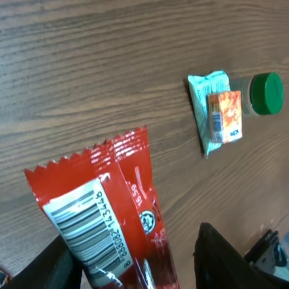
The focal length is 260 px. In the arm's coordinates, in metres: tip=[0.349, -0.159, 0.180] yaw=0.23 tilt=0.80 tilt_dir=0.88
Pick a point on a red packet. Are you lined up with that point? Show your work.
Red packet: pixel (112, 213)
Going straight down, the gripper lands at: (133, 237)
Error right in the image ≈ -0.017 m
Error up in the image ≈ 0.014 m
Image right, in the arm's axes = (cos(yaw), sin(yaw)) = (cos(0.23), sin(0.23)) = (0.974, 0.228)
Image up, in the arm's axes = (-sin(yaw), cos(yaw)) = (-0.228, 0.974)
Move = error right × image right + error up × image up = -0.017 × (0.974, 0.228) + 0.014 × (-0.228, 0.974) = (-0.020, 0.010) m
Goal = tip + move = (0.349, -0.159) + (-0.020, 0.010) = (0.329, -0.149) m
Length of the move = √((-0.020)² + 0.010²) = 0.022 m
Lined up (within 0.02 m)? 0.022 ≥ 0.02, so no
